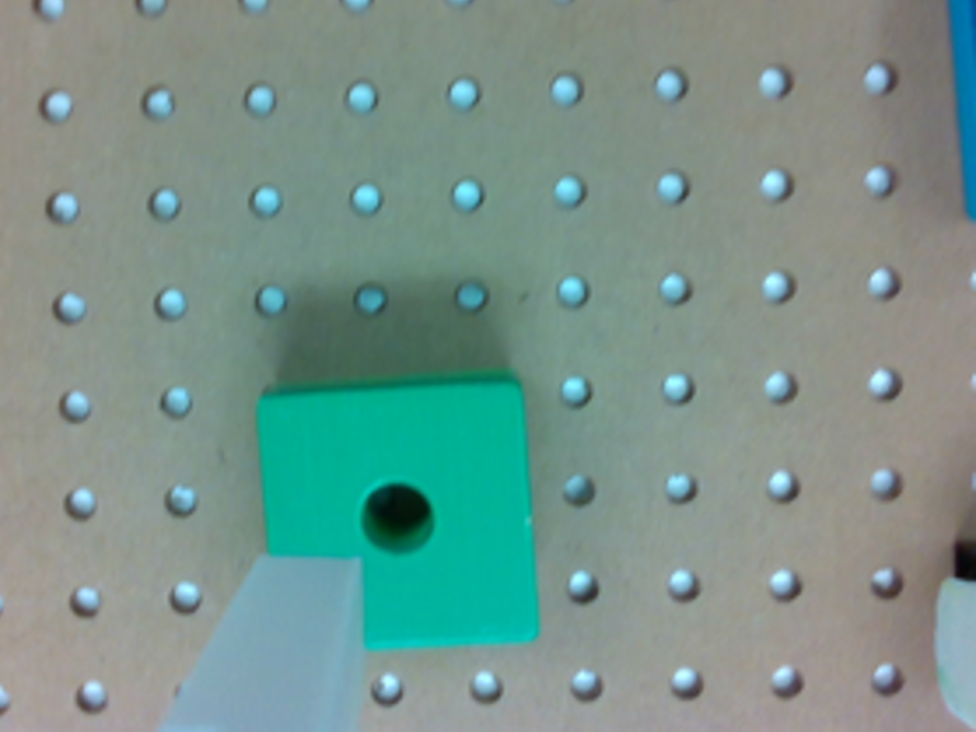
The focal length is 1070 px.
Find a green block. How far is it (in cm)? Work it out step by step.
Location: (404, 474)
Endpoints: (389, 384), (406, 646)
Size in pixels = √((406 - 389)² + (646 - 384)²) = 263 px
Physical size ≈ 5.9 cm
Distance = focal length × physical size / size in pixels = 1070 × 5.9 / 263 = 24.0 cm
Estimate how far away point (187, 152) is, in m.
0.27
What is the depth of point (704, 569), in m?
0.27
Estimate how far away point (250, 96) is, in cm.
26.6
